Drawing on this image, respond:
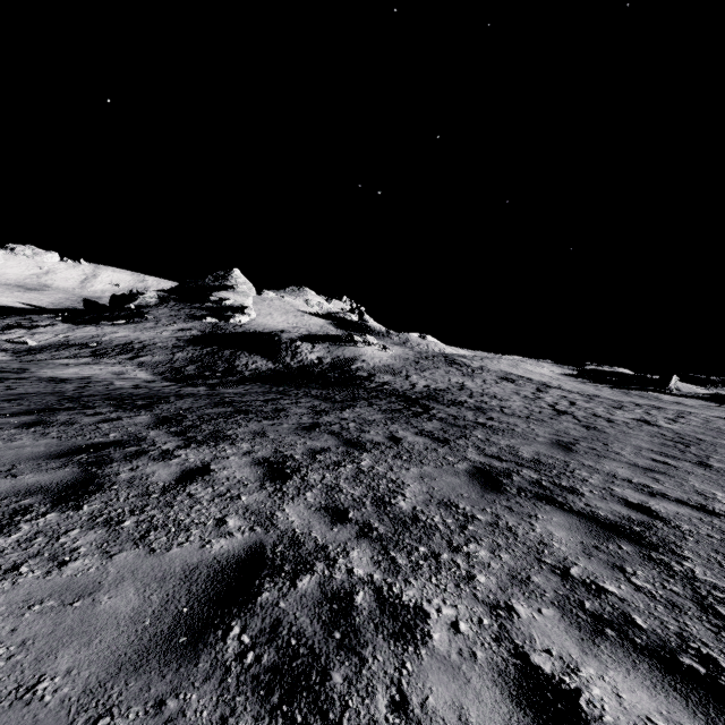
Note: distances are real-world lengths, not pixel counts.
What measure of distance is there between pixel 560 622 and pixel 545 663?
0.48 metres

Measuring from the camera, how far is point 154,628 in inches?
80.6

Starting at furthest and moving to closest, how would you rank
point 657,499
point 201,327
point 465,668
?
point 201,327 → point 657,499 → point 465,668

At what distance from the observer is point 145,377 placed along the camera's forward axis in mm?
23266

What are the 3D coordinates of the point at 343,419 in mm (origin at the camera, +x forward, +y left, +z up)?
(9484, 489, -1497)

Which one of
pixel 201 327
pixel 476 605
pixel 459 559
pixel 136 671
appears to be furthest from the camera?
pixel 201 327

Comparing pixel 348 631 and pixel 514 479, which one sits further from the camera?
pixel 514 479

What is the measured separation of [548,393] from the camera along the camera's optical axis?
24.5 metres

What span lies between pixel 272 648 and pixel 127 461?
382 centimetres

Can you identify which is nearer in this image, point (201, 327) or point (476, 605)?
point (476, 605)

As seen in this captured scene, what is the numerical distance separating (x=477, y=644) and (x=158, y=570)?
2.18 metres

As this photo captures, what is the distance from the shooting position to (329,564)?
2848 mm

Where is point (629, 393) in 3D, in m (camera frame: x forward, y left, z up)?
(40.53, -29.83, -3.48)

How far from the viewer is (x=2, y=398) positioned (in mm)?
9609

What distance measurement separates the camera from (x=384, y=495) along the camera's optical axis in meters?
4.41

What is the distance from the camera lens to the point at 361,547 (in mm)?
3158

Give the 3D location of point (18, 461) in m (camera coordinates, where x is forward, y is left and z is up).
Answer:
(4.46, 4.23, -1.22)

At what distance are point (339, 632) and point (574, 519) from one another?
337cm

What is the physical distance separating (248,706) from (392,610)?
1031 mm

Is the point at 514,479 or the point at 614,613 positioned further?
the point at 514,479

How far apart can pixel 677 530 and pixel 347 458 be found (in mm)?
4266

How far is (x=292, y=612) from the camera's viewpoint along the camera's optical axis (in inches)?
89.9

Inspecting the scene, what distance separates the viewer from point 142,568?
2572 millimetres
